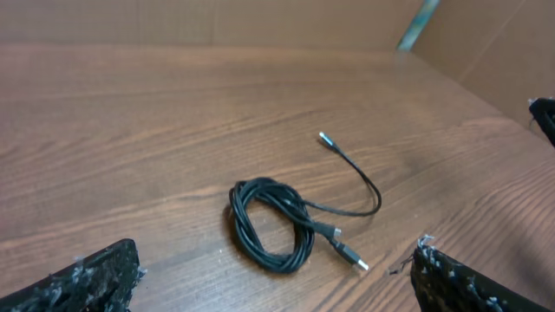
(1) the depth at the surface at <186, 171> (centimeters)? Digits only.
Solution: 35.8
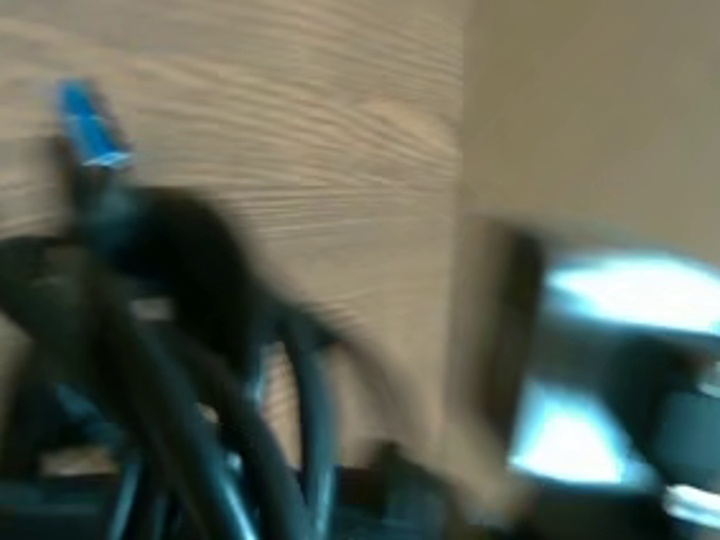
(2) the depth at the surface at <410, 357> (centimeters)? Digits only.
Solution: 85.2
